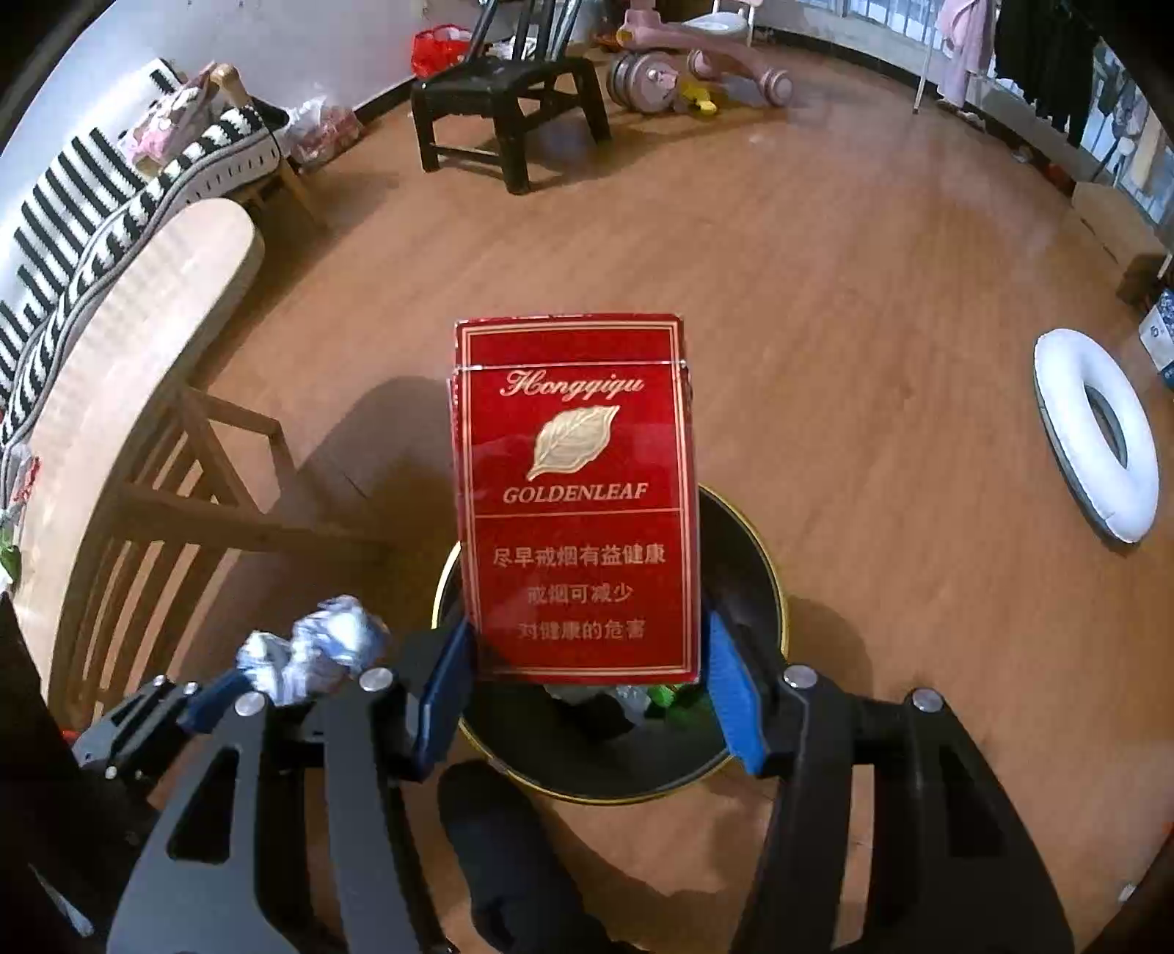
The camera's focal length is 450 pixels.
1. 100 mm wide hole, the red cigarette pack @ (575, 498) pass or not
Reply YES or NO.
YES
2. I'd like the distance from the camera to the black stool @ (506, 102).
68.2 cm
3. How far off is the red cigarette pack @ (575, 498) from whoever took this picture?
10.3 cm
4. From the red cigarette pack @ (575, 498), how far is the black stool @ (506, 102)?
100.0 cm
